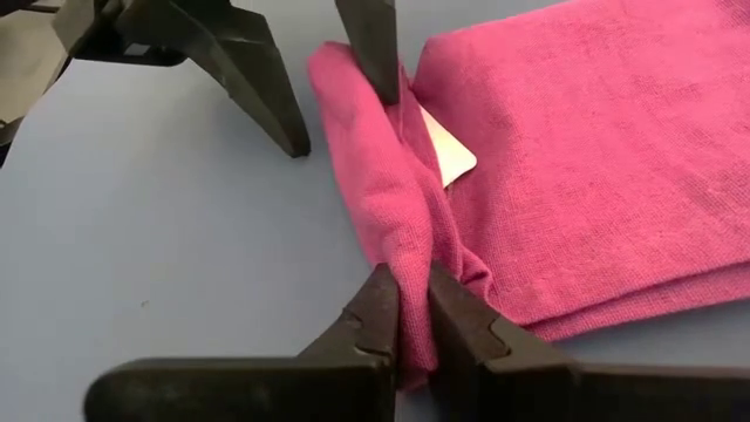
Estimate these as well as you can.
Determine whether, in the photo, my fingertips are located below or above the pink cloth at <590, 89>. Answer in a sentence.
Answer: In the photo, the fingertips are below the pink cloth at <590, 89>.
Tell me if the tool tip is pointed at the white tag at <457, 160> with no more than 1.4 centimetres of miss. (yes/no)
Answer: no
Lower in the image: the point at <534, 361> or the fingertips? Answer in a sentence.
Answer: In the image, the point at <534, 361> appears lower than the fingertips.
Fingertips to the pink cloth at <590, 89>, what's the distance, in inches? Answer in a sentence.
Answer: The separation between the fingertips and the pink cloth at <590, 89> measures 4.1 inches.
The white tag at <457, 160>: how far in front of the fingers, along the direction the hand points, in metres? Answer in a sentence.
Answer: Ignoring sideways offset, the white tag at <457, 160> is ahead of the fingertips along the gripper's pointing direction by 0.040 metres.
